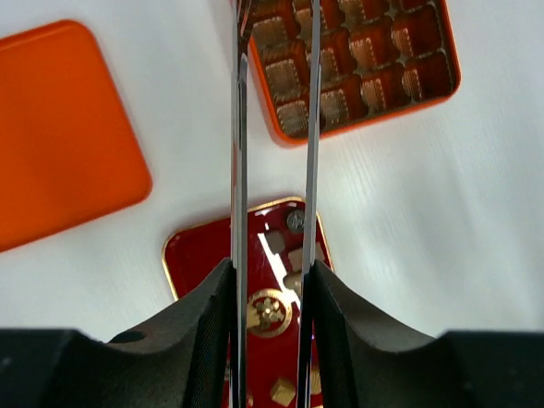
the lid at pixel (53, 129) left-right relation to gripper:
Left.
remaining gripper advance to the lid at pixel (53, 129):
22 centimeters.
